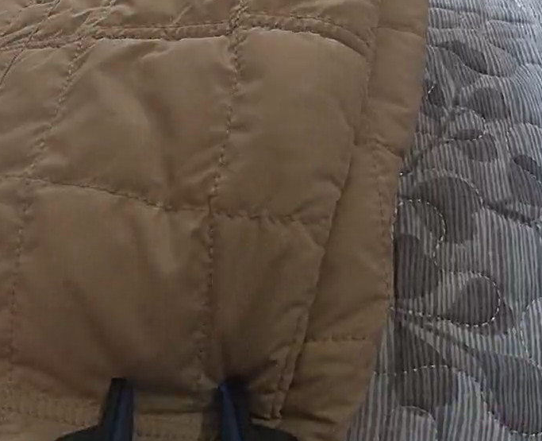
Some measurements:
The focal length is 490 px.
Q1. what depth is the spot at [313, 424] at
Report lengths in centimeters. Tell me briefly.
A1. The spot at [313, 424] is at a depth of 11.0 cm.

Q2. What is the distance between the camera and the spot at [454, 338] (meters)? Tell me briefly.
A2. The z-distance from the camera to the spot at [454, 338] is 0.135 m.

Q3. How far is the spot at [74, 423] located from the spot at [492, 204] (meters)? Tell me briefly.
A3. The distance separating the spot at [74, 423] and the spot at [492, 204] is roughly 0.145 m.

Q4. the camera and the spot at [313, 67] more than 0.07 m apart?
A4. yep

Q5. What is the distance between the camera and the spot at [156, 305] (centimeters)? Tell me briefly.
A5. The distance between the lens and the spot at [156, 305] is 10.4 cm.

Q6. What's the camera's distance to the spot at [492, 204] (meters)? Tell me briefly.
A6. From where the picture was taken, the spot at [492, 204] is about 0.156 m away.

